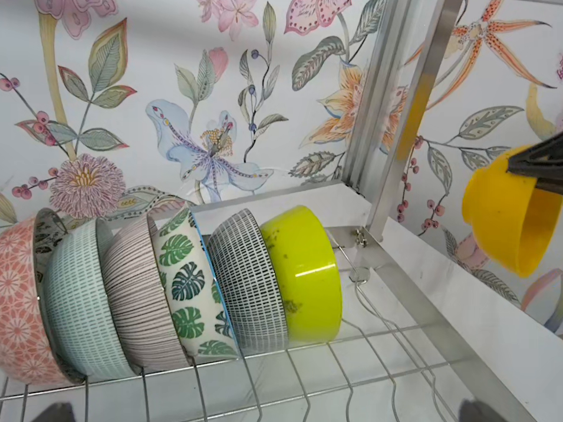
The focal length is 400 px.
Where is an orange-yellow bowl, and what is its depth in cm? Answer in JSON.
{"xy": [510, 225], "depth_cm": 32.6}
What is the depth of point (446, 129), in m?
0.620
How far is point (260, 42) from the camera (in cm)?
56.3
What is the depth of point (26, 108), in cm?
44.2
